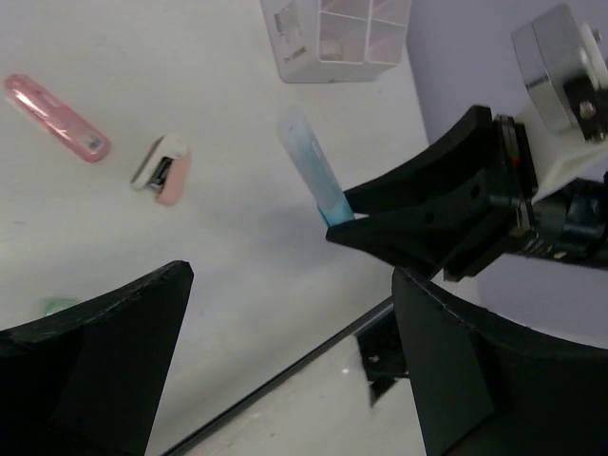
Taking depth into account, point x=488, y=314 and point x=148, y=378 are 100 mm apart.
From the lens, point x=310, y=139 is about 212 mm away.
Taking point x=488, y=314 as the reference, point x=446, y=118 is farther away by 646 mm.
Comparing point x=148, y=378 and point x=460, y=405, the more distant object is point x=148, y=378.
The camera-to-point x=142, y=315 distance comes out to 109 mm.
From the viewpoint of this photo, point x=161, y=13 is 387 mm away.
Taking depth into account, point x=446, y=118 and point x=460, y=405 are 749 mm apart.
